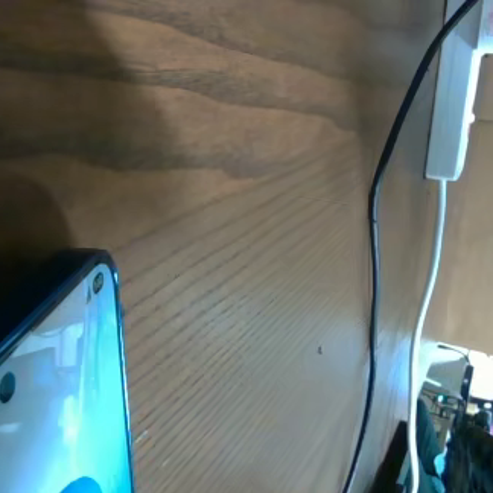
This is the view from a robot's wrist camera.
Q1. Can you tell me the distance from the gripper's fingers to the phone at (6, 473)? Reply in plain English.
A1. Distance from the fingertips to the phone at (6, 473): 2 inches.

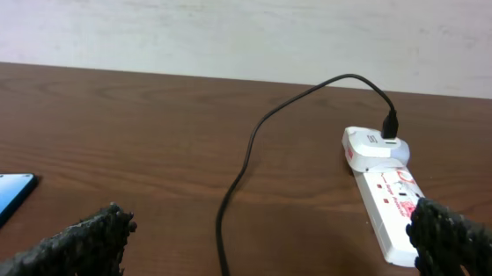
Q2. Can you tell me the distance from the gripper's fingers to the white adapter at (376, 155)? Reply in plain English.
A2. Distance from the fingertips to the white adapter at (376, 155): 10 inches.

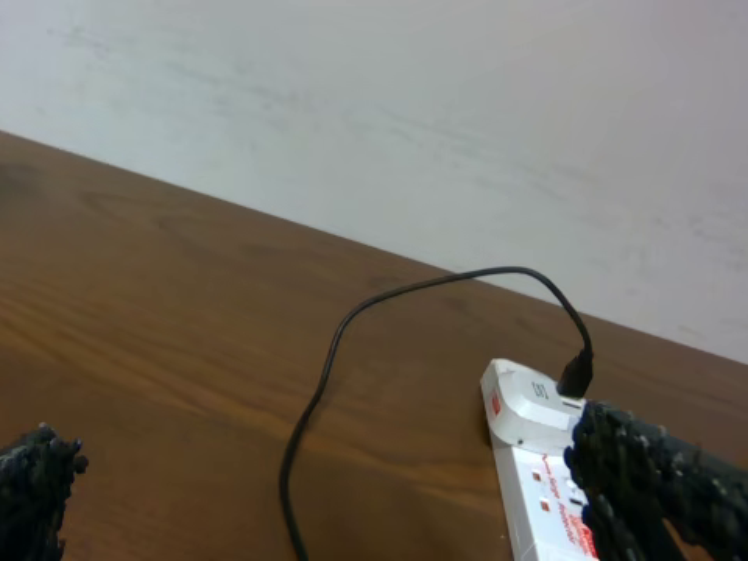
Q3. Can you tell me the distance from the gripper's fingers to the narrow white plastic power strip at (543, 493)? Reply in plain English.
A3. Distance from the fingertips to the narrow white plastic power strip at (543, 493): 11 inches.

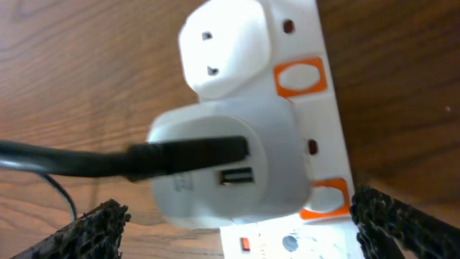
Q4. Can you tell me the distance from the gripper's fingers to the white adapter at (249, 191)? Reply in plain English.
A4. Distance from the fingertips to the white adapter at (249, 191): 1 inch.

